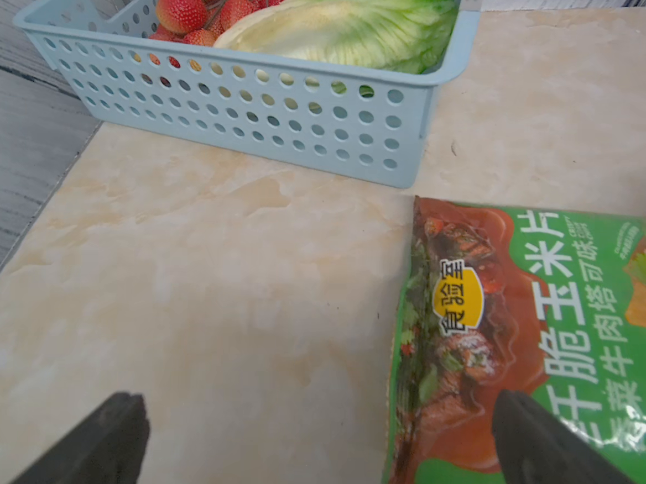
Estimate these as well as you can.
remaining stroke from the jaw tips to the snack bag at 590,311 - 4 cm
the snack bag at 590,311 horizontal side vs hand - right
